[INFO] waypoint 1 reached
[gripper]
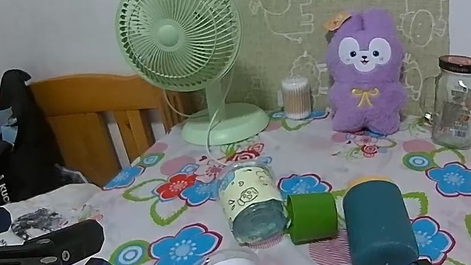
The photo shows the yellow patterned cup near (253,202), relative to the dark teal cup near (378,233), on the left.
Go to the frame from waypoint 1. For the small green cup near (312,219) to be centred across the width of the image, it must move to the left.
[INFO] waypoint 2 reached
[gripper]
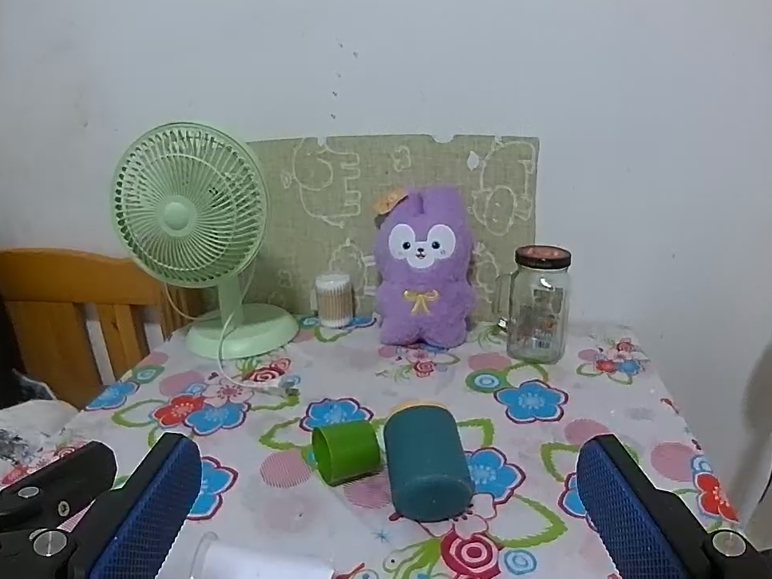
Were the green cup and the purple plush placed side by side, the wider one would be the purple plush.
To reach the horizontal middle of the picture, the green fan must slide right.
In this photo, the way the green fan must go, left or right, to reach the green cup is right.
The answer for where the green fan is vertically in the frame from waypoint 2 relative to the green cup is up.
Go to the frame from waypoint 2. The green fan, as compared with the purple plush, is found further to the left in the image.
